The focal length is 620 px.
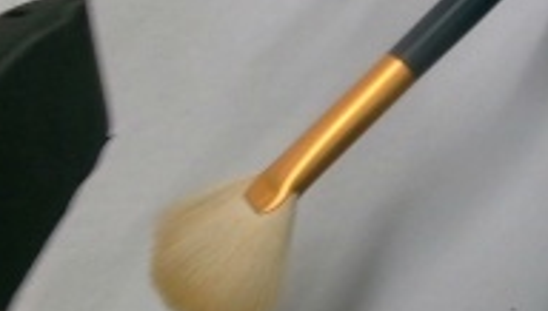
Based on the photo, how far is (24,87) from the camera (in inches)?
3.18

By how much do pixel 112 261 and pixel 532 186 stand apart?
11.2 centimetres

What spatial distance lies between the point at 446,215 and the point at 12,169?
4.52 inches

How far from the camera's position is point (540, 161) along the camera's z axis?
0.539ft

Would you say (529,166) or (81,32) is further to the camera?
(529,166)

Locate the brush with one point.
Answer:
(358, 126)

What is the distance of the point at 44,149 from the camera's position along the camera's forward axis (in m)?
0.086

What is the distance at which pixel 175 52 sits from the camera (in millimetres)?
179

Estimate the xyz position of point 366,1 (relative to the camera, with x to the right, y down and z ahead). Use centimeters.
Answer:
(2.8, -4.6, 17.8)

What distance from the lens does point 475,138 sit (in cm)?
16.7

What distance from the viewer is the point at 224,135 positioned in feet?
0.566

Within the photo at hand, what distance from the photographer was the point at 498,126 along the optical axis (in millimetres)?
167

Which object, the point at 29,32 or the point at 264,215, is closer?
the point at 29,32

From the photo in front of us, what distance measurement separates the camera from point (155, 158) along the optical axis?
17.3 centimetres

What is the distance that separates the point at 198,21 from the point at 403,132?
6.8 centimetres

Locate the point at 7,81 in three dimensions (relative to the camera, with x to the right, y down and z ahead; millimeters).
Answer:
(-32, -9, 77)

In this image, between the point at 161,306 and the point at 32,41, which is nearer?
the point at 32,41

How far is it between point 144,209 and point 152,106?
0.028 meters
